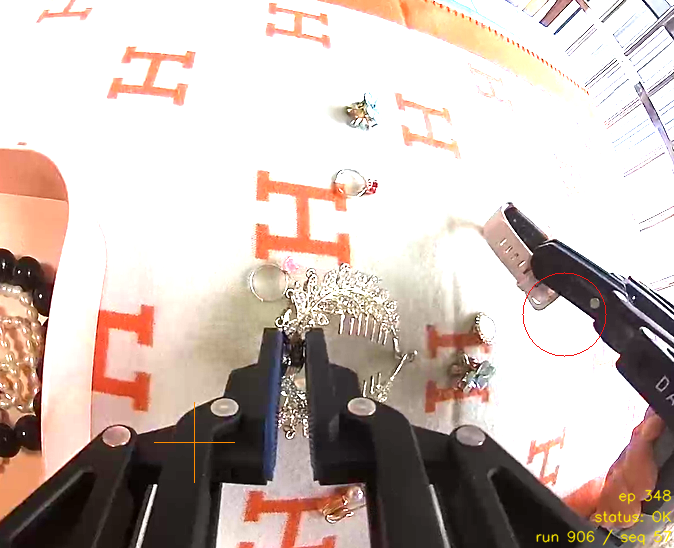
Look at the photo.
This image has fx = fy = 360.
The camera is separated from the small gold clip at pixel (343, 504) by 5.6 inches.
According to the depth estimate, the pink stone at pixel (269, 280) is 6.1 inches from the camera.
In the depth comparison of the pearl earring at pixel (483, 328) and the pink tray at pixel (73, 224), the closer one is the pink tray.
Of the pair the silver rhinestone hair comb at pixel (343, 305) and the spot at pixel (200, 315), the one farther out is the silver rhinestone hair comb at pixel (343, 305).
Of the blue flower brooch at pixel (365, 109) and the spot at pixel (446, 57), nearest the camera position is the blue flower brooch at pixel (365, 109).
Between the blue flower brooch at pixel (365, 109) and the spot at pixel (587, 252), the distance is 9.1 inches.
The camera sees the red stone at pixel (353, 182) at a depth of 7.1 inches.
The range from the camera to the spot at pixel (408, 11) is 9.9 inches.
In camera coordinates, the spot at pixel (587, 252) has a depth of 10.0 inches.
